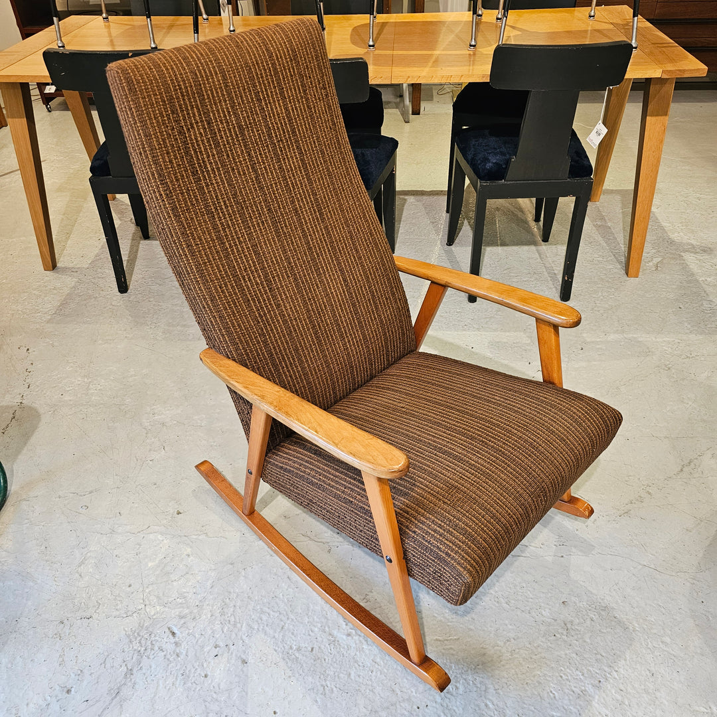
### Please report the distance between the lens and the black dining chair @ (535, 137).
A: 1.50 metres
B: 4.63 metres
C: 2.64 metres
C

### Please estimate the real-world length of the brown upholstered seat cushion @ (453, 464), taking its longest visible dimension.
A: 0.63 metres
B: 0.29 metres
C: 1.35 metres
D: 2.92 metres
A

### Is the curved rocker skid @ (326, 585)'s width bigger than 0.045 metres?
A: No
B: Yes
A

